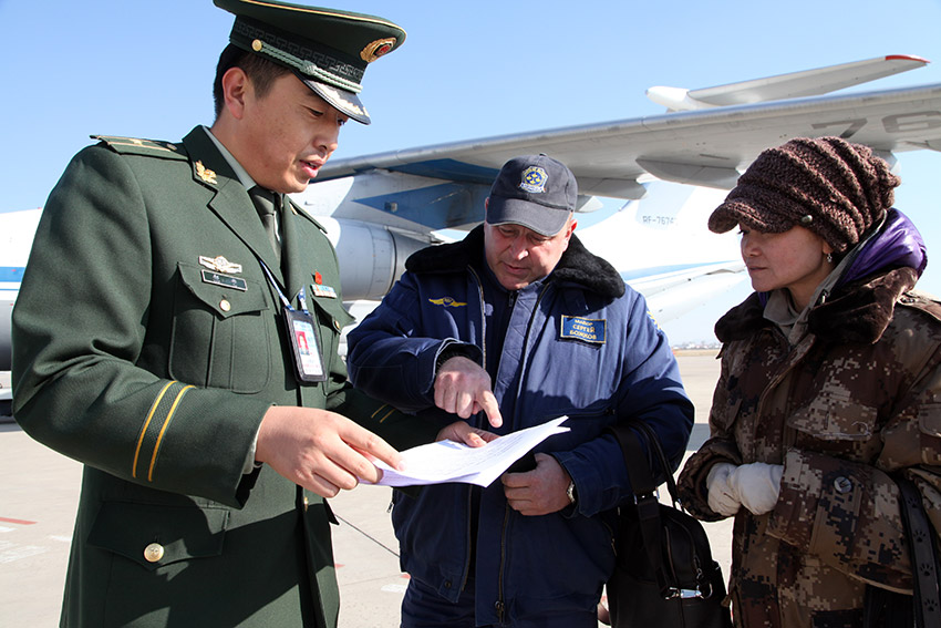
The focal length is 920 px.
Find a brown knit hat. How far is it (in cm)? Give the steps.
Pixel: (810, 191)
Endpoints: (709, 217), (899, 182)
Apparent size = √((899 - 709)² + (217 - 182)²) = 193 px
True size ≈ 28.0 cm
Distance from the camera = focal length × true size / apparent size = 920 × 28.0 / 193 = 133.5 cm
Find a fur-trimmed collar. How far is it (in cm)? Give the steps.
Pixel: (562, 271)
Endpoints: (412, 254), (620, 276)
Apparent size = √((620 - 412)² + (276 - 254)²) = 209 px
True size ≈ 36.3 cm
Distance from the camera = focal length × true size / apparent size = 920 × 36.3 / 209 = 159.8 cm
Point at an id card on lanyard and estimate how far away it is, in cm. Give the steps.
Pixel: (301, 336)
Endpoints: (259, 259), (318, 381)
Apparent size = √((318 - 259)² + (381 - 259)²) = 136 px
True size ≈ 17.9 cm
Distance from the camera = focal length × true size / apparent size = 920 × 17.9 / 136 = 121.1 cm
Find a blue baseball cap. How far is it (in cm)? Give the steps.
Pixel: (533, 194)
Endpoints: (488, 201), (577, 188)
Apparent size = √((577 - 488)² + (201 - 188)²) = 90 px
True size ≈ 15.1 cm
Distance from the camera = focal length × true size / apparent size = 920 × 15.1 / 90 = 154.4 cm
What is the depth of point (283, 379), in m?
1.20
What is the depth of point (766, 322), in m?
1.45
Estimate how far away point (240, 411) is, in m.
1.02
